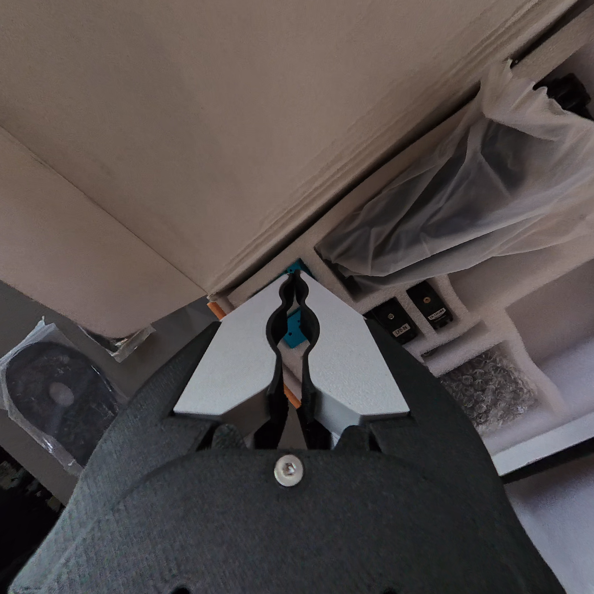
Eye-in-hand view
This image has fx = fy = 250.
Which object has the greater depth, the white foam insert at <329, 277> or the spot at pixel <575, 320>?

the spot at pixel <575, 320>

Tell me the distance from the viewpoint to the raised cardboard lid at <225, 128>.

150 mm

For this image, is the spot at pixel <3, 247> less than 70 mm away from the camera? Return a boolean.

false

